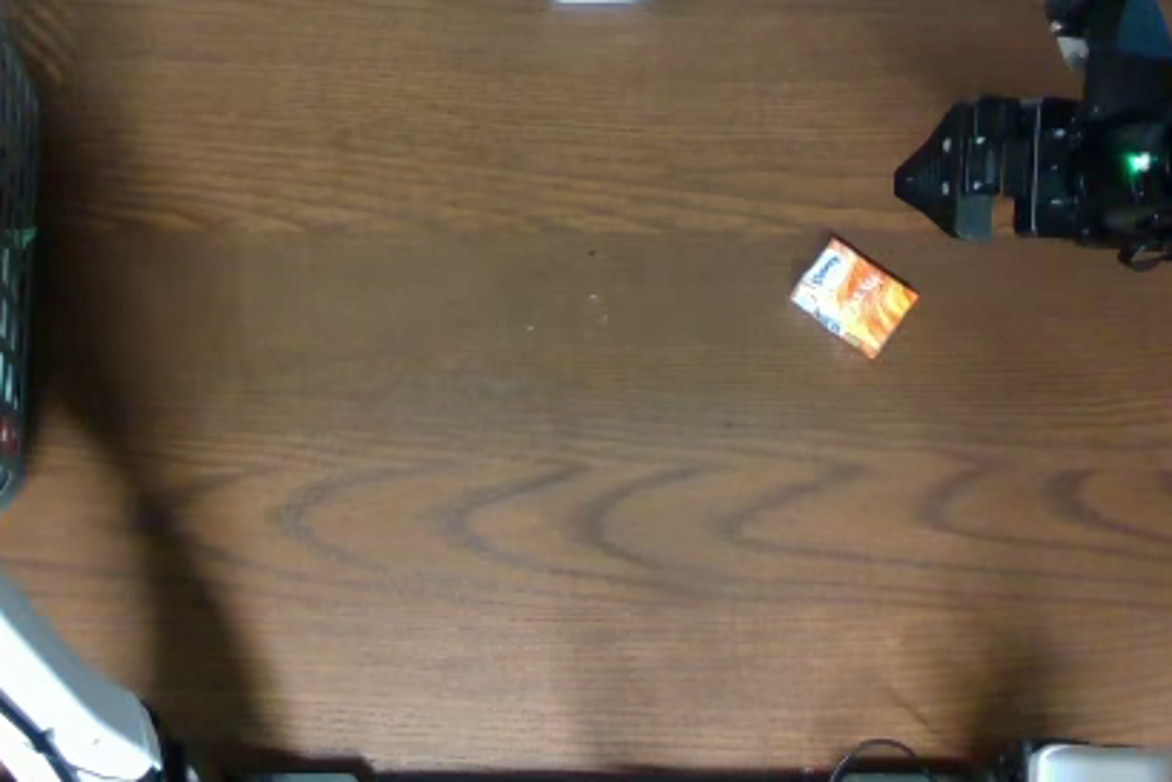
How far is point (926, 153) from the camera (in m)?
0.669
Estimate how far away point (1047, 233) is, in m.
0.607
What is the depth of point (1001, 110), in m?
0.622
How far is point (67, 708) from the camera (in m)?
0.630
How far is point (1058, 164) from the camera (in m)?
0.609
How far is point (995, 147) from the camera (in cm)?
62.1
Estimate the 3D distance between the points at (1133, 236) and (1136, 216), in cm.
4.0
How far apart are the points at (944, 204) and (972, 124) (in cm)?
4.7
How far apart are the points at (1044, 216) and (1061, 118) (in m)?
0.047
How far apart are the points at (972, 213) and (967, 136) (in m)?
0.037
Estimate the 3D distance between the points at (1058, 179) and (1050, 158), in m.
0.011
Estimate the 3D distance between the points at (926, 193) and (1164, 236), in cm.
11.3
